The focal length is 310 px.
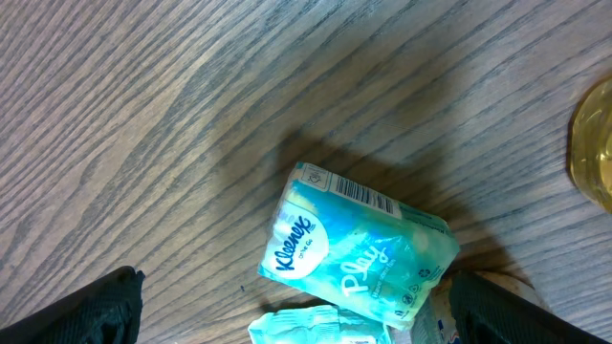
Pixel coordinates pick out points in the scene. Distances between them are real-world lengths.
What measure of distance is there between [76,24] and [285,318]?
187 mm

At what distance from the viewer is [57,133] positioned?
0.533 feet

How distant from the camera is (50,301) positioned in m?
0.217

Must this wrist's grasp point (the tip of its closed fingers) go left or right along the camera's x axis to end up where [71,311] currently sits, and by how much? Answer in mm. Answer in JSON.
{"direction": "left", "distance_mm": 51}

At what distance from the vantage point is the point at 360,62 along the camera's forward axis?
0.127 meters

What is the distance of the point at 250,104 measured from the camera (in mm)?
140

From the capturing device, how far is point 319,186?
125mm

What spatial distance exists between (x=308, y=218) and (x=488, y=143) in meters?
0.083

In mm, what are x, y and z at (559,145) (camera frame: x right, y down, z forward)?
(106, -10, 127)

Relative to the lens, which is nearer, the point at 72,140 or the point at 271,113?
the point at 271,113

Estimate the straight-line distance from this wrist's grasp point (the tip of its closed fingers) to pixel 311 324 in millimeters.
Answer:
106

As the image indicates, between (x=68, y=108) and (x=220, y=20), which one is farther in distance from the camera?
(x=68, y=108)

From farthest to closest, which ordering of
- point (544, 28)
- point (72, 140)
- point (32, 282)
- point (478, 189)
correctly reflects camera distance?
point (32, 282) > point (72, 140) > point (478, 189) > point (544, 28)

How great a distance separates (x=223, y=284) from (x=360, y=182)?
0.104 metres

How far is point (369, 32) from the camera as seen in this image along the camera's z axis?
0.122m

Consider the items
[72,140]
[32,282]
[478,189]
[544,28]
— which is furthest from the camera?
[32,282]

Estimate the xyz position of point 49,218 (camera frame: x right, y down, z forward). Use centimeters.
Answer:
(-15.5, 2.9, 18.7)

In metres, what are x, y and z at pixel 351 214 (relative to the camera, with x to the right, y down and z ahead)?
(0.018, 0.017, 0.117)

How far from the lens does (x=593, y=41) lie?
0.112 m

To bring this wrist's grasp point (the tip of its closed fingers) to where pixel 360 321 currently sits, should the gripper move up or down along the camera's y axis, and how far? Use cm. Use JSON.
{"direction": "down", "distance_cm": 5.2}

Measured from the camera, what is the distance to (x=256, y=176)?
15.4 centimetres

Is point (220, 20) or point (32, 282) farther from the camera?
point (32, 282)

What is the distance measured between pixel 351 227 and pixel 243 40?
0.291 feet

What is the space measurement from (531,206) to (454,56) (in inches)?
3.02

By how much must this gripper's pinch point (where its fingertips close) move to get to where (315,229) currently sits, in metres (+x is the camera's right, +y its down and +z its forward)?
(0.005, -0.012, 0.026)

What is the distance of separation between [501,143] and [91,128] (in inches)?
7.67

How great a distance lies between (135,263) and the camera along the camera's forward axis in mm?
190
